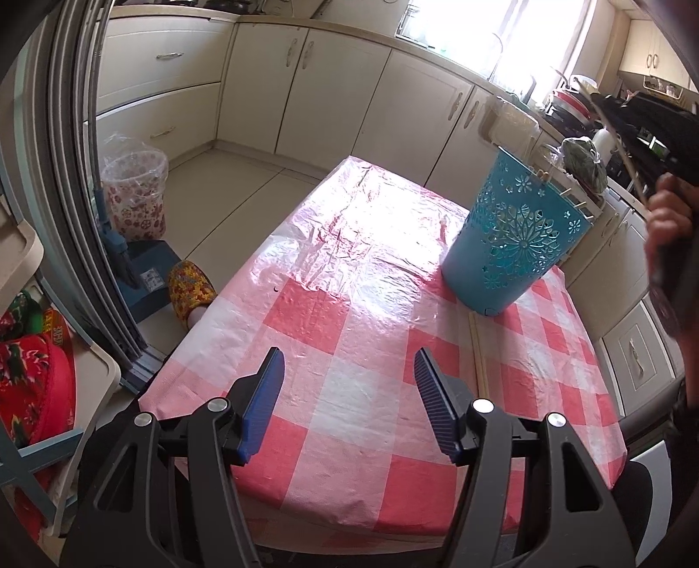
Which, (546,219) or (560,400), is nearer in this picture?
(546,219)

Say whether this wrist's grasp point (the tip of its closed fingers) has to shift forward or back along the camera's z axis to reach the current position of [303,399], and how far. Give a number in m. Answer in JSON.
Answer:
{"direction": "forward", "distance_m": 0.024}

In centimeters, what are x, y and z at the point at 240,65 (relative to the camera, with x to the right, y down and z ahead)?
(-51.2, -104.6, 88.9)

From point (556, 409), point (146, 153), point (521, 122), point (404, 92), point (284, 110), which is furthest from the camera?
point (284, 110)

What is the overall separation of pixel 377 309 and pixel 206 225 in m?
0.860

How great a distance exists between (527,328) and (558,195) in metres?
0.197

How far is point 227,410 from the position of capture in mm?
70

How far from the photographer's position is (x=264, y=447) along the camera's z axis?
125 mm

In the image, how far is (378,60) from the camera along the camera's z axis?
32.44 inches

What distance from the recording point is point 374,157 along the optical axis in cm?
114.2

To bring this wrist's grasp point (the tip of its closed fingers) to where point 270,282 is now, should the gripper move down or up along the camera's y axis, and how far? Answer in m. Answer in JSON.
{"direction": "up", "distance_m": 0.036}

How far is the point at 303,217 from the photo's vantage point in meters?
0.280

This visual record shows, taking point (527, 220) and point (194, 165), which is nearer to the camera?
point (527, 220)

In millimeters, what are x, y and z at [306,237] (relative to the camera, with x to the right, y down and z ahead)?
(-40, -46, 262)

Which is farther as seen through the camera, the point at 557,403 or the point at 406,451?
the point at 557,403

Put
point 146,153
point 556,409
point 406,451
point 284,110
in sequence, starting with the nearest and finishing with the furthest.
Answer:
1. point 406,451
2. point 556,409
3. point 146,153
4. point 284,110

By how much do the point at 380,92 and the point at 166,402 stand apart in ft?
3.993

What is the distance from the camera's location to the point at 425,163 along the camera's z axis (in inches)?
43.37

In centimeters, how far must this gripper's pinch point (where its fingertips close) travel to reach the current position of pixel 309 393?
5.0

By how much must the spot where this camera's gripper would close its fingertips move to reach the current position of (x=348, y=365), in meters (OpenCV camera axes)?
(0.001, 0.022, 0.054)

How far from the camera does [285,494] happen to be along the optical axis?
109 millimetres

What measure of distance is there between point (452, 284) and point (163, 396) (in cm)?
28.8

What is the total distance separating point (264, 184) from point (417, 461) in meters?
1.220

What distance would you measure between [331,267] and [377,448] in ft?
0.523

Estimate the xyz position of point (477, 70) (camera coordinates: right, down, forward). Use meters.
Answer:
(0.774, -1.275, 1.081)

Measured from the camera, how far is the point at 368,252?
11.09 inches

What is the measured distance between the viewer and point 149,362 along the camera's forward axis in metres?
0.483
